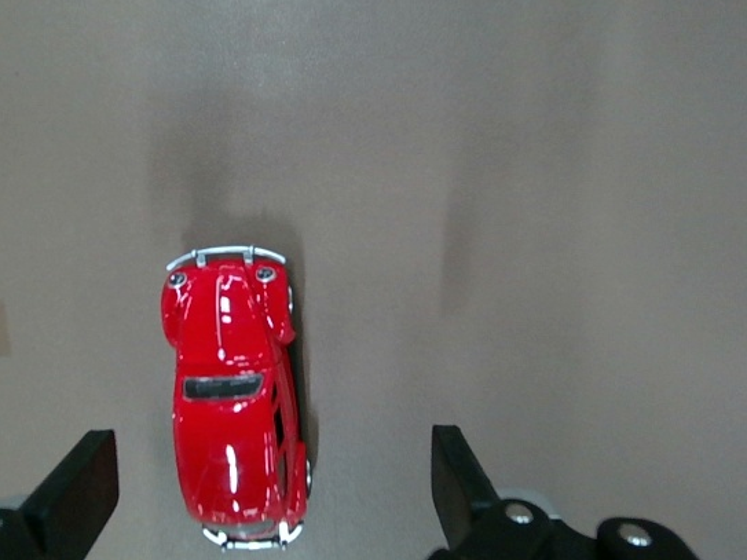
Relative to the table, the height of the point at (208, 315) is 27 mm.
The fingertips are 41 mm off the table.
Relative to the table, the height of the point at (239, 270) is 21 mm.
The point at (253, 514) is 34 mm above the table.
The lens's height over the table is 195 mm.
